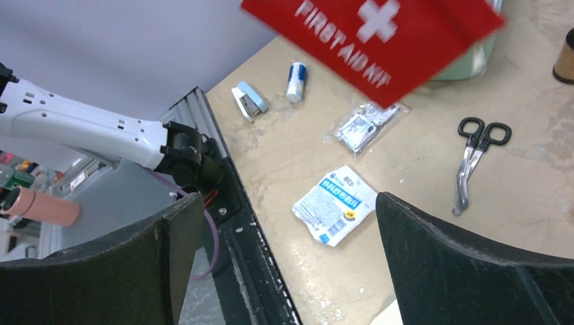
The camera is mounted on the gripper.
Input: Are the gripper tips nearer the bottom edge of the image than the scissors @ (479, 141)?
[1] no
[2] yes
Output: [2]
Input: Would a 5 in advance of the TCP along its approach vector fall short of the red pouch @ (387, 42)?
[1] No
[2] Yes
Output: [2]
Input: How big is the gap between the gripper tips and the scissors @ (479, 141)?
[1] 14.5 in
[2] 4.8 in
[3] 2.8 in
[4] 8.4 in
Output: [1]
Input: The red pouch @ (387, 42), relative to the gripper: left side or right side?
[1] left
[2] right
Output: [2]
